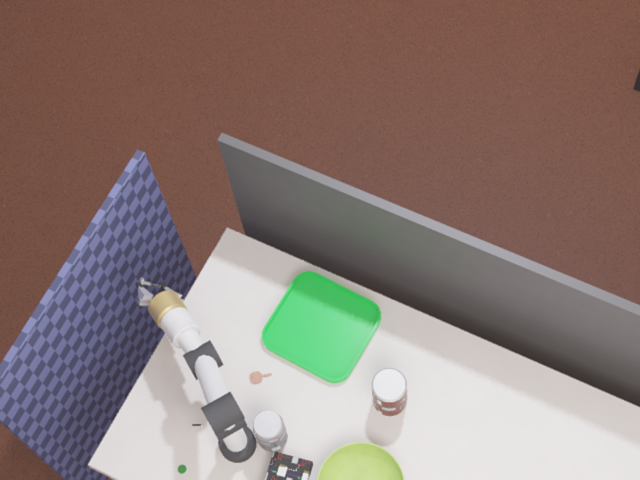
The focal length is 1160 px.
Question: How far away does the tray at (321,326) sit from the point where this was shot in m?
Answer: 2.58

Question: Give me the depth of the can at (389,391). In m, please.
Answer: 2.39

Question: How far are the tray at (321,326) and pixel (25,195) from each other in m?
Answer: 1.39

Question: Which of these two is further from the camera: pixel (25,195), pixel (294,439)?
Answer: pixel (25,195)

